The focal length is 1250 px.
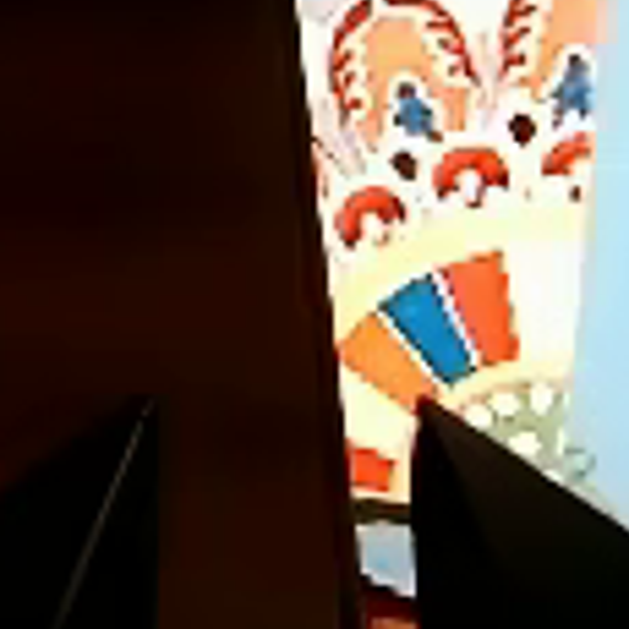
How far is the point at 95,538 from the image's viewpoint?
0.413 ft

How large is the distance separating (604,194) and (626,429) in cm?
6.7

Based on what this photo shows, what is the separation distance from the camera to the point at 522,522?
128mm

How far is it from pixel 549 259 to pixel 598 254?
1.6cm

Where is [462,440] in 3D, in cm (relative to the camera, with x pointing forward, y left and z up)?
(15.1, -1.8, -1.5)

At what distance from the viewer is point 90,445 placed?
0.481 feet

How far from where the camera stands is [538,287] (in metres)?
0.354

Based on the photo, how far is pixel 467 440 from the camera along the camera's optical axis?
15.2 cm

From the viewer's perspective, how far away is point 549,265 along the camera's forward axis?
0.353 m

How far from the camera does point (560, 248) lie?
1.157 feet

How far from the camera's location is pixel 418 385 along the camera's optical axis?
1.182 ft

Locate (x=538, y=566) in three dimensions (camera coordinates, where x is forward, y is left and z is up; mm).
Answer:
(118, -21, -23)

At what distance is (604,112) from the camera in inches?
13.98

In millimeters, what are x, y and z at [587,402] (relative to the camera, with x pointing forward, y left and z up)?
(360, -77, -25)
